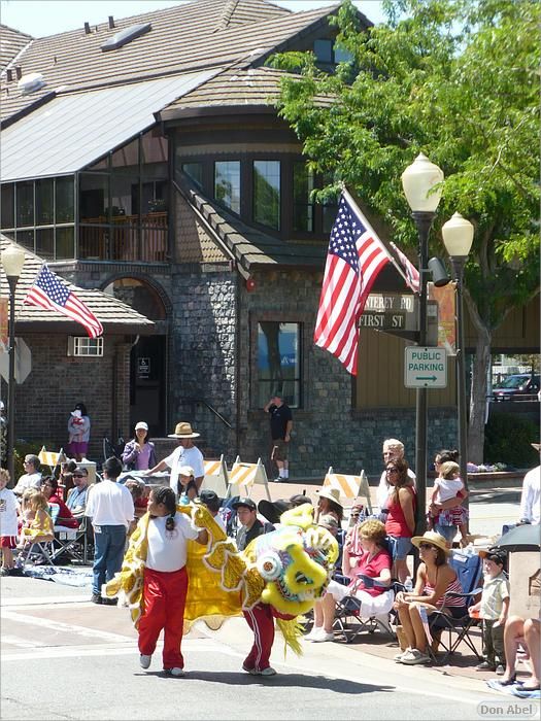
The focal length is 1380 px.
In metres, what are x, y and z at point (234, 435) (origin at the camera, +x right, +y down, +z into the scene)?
(-0.76, 1.57, 28.97)

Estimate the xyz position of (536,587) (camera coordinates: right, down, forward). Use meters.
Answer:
(2.05, 1.75, 10.65)

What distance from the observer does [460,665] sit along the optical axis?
38.9ft

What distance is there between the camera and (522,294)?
2850 centimetres

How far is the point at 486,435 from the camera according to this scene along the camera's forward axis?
32.5 m

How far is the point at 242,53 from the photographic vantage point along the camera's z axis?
33406mm

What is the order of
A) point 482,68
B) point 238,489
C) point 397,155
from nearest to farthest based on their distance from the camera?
point 482,68 → point 238,489 → point 397,155

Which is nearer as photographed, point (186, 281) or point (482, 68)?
point (482, 68)

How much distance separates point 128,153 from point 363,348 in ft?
22.0

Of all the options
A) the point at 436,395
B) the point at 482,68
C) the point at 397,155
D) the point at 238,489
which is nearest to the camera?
the point at 482,68

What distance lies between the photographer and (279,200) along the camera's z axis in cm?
2998

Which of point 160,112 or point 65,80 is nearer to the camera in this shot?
point 160,112

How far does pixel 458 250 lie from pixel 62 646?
671cm

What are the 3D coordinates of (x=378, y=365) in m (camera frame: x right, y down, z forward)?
(2.44, 0.10, 31.11)

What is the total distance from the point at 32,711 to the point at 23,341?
18557 mm

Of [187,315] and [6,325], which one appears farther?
[187,315]

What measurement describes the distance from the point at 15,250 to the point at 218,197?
974 centimetres

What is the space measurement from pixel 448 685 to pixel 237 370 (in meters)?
18.2

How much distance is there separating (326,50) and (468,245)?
18018 millimetres

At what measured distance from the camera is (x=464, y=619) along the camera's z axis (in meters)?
12.0

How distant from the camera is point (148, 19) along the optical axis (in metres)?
40.5

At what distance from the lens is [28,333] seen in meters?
27.2

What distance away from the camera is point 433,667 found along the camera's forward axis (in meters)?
11.8
